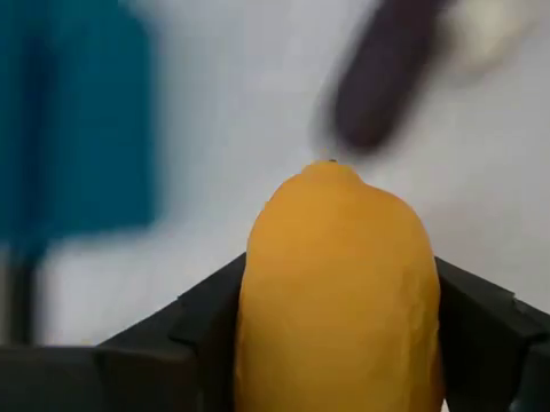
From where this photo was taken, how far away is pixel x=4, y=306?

About 311mm

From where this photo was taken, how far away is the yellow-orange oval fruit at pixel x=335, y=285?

About 69mm

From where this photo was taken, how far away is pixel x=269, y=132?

About 228mm

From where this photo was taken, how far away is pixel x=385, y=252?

About 72mm

